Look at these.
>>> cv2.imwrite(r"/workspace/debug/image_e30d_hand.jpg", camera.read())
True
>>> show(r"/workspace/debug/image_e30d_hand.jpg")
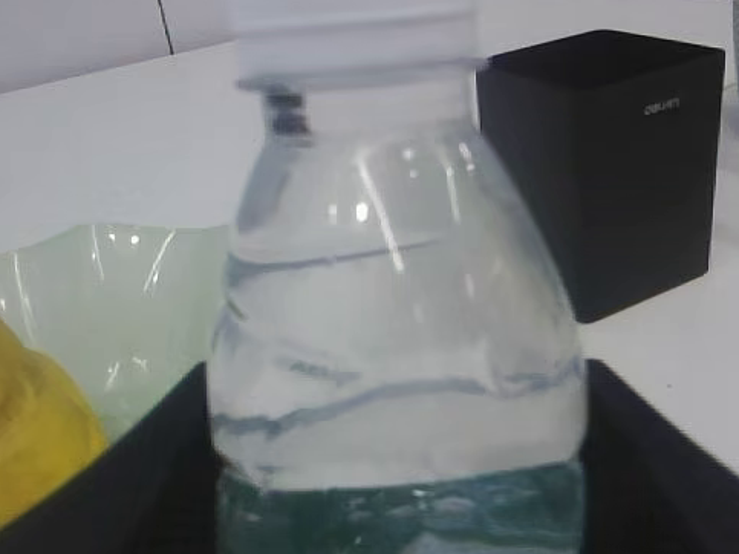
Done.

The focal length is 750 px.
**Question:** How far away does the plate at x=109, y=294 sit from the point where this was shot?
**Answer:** 323 millimetres

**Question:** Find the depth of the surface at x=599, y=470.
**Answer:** 105 millimetres

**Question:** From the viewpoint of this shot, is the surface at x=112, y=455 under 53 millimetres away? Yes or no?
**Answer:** no

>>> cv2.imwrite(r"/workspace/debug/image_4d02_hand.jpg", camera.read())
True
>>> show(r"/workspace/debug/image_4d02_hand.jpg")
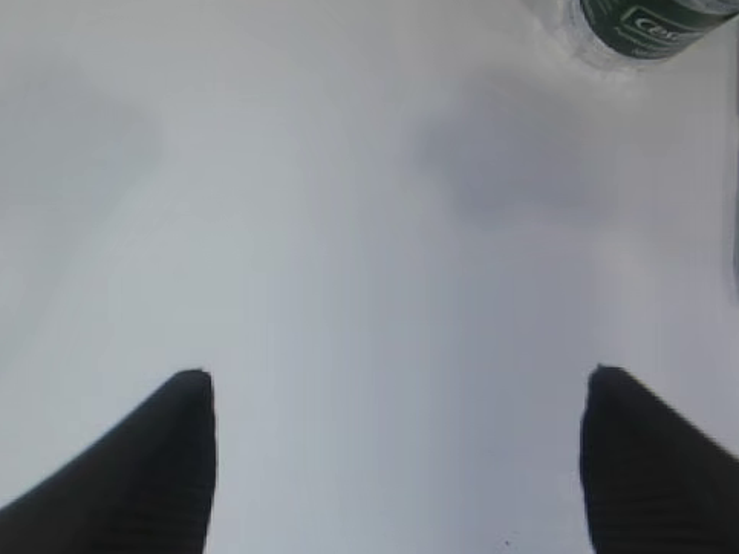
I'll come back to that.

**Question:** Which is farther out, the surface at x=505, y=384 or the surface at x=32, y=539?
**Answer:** the surface at x=505, y=384

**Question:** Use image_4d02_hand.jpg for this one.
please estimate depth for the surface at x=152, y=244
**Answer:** 322 millimetres

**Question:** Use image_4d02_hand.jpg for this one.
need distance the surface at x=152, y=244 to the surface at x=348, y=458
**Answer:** 124 millimetres

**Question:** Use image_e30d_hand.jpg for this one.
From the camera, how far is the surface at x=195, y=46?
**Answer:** 820 millimetres

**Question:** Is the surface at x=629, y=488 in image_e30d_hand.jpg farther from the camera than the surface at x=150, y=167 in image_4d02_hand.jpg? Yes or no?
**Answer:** no

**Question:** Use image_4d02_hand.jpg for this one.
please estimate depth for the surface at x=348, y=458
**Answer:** 328 millimetres

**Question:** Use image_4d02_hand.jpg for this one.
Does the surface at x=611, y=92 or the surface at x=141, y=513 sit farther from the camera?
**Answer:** the surface at x=611, y=92

